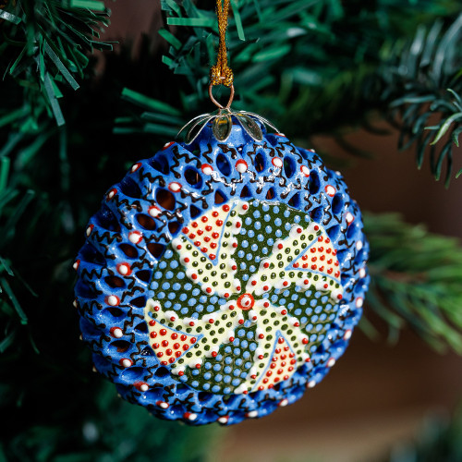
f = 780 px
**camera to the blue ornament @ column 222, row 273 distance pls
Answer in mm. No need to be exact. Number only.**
182

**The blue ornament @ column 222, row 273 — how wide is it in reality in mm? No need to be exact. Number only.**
70

